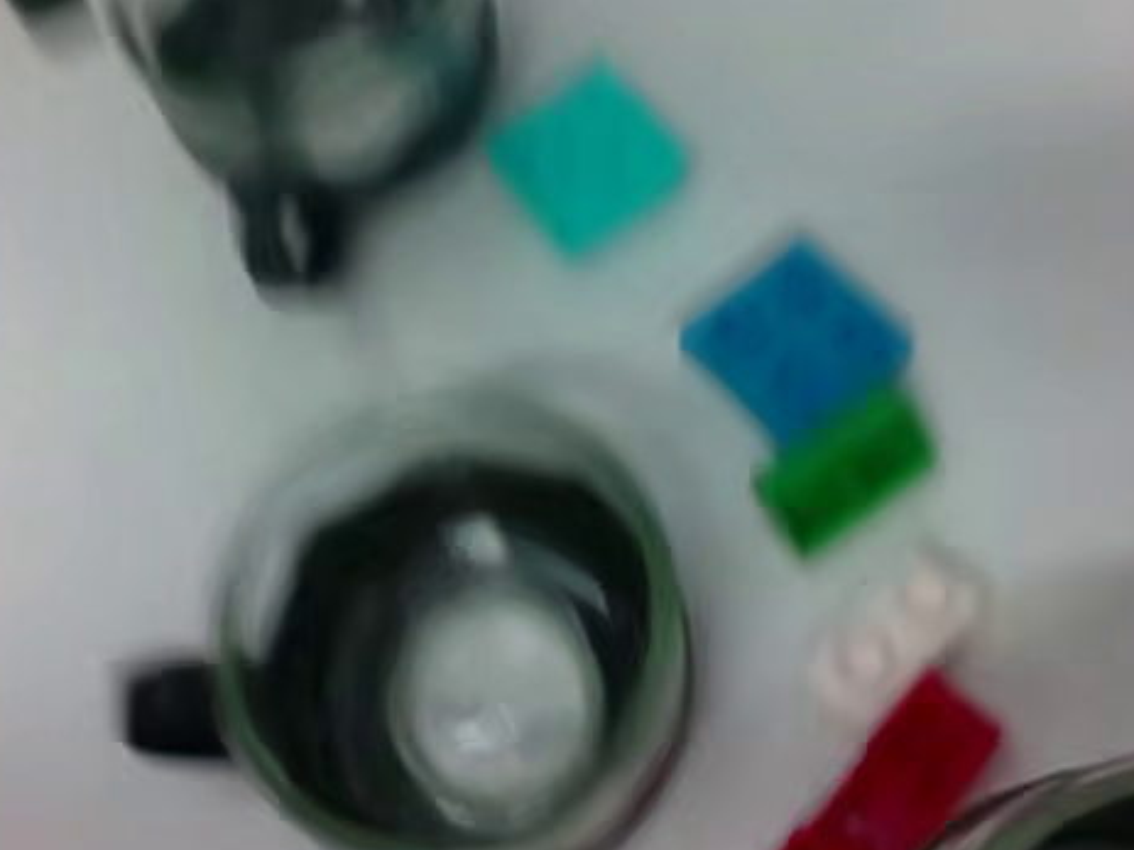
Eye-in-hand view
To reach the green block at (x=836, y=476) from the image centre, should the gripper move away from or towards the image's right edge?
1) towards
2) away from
1
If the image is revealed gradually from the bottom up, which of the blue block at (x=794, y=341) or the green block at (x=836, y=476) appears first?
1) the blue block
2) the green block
2
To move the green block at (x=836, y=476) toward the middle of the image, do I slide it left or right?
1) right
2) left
2
